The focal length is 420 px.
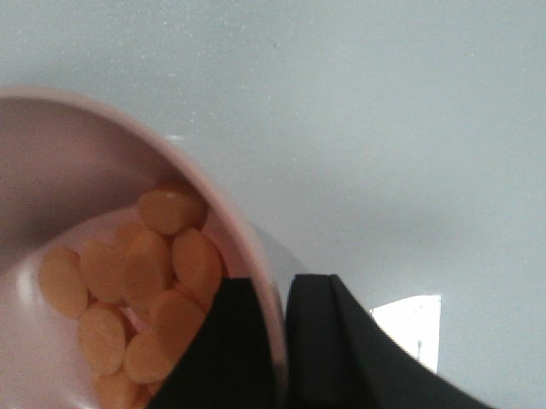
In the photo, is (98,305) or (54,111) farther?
(98,305)

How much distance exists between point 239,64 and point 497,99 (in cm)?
9.6

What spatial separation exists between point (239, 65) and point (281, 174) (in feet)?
0.146

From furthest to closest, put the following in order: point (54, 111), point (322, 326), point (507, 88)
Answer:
point (507, 88)
point (54, 111)
point (322, 326)

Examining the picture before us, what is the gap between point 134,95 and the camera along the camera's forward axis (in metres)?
0.162

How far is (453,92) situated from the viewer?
155 mm

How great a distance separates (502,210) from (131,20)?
155 mm

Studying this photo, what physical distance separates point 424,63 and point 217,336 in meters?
0.123

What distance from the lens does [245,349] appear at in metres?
0.085

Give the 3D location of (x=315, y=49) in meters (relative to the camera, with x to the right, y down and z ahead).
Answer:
(0.017, -0.054, 0.158)

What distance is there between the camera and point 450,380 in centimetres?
15.8

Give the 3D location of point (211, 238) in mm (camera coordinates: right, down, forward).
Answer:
(-21, 15, 149)

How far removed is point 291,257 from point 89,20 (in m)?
0.118

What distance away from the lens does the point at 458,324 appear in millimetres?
158

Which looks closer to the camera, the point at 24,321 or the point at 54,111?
the point at 54,111

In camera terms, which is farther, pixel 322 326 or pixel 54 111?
pixel 54 111

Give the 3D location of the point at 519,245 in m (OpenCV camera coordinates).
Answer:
(0.091, 0.019, 0.155)

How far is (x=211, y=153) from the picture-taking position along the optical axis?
0.533ft

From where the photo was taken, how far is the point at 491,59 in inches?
6.05

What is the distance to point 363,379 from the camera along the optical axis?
70 mm

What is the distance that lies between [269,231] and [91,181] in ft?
0.216

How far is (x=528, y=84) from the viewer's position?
0.502 feet

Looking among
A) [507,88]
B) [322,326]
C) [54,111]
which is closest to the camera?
[322,326]
